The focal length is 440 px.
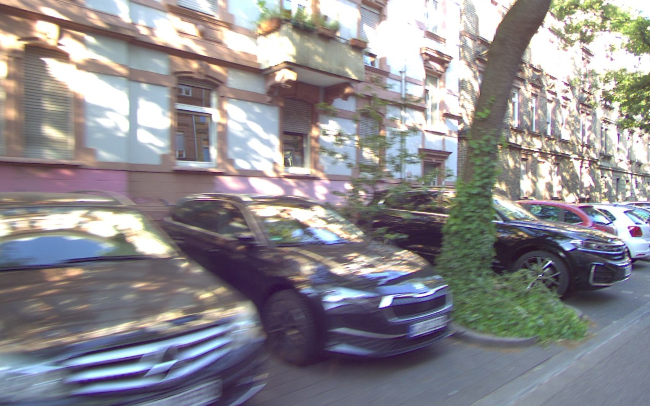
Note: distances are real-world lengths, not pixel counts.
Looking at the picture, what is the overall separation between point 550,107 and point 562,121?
1512mm

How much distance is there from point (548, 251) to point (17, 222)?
6811mm

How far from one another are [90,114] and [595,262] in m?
9.44

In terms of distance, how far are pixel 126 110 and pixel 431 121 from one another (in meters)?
12.0

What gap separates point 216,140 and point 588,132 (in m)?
28.5

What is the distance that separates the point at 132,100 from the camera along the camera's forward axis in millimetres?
9630

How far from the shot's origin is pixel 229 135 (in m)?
11.4

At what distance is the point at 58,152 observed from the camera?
8.67 meters

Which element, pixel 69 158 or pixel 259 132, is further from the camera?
pixel 259 132

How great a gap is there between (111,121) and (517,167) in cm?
2013

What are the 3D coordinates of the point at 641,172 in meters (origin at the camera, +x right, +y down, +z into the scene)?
(27.99, -2.62, 40.31)

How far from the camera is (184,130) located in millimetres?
14925

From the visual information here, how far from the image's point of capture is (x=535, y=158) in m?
24.6

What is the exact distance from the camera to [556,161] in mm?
27128

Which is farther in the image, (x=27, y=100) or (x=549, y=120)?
(x=549, y=120)

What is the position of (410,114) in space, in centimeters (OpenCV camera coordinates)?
(317, -319, 1651)

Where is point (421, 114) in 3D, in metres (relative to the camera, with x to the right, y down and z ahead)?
(3.65, -3.28, 16.96)

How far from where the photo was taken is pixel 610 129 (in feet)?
111

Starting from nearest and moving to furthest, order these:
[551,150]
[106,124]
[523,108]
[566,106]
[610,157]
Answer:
[106,124] < [523,108] < [551,150] < [566,106] < [610,157]

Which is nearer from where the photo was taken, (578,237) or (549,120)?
(578,237)

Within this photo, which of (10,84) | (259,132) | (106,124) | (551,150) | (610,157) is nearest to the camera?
(10,84)

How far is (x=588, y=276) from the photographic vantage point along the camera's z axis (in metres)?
6.43

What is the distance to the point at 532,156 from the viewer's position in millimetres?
24354
